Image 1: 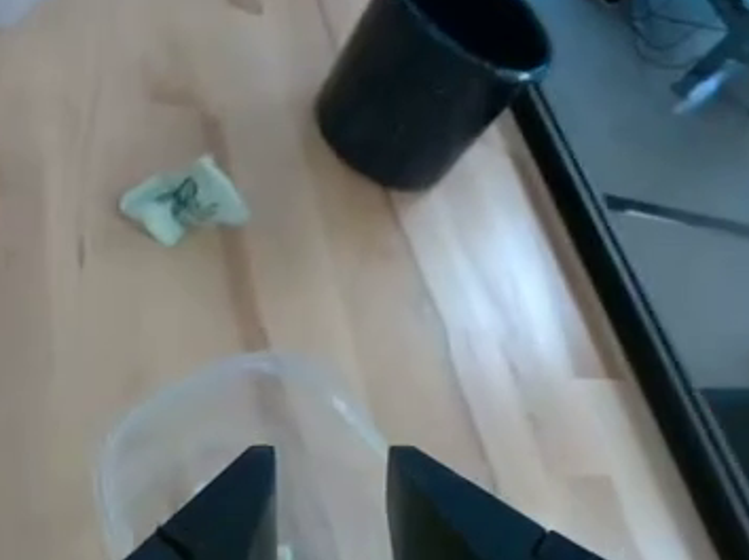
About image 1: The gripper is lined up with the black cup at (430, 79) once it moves six centimetres right and seven centimetres up.
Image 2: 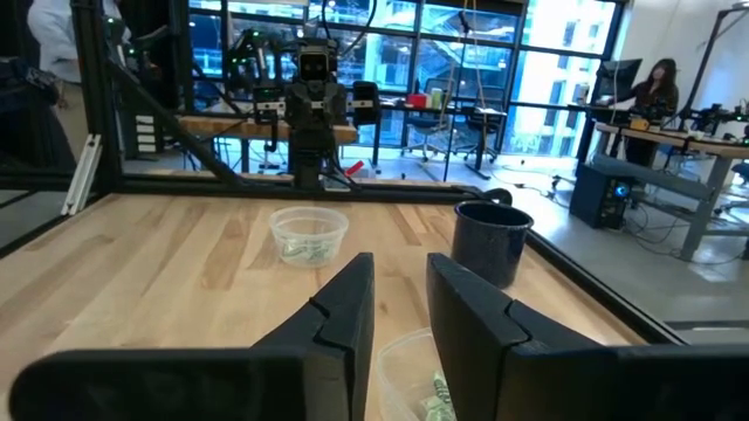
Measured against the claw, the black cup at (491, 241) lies right.
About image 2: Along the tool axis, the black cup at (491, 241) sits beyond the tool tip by thirty-two centimetres.
